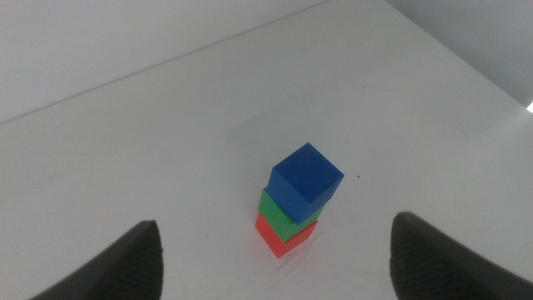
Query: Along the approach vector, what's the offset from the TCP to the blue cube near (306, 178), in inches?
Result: Around 9 in to go.
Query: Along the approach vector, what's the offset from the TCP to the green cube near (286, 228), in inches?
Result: Around 10 in to go.
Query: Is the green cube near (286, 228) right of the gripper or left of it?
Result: Right.
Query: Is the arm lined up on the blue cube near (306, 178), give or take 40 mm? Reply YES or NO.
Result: NO
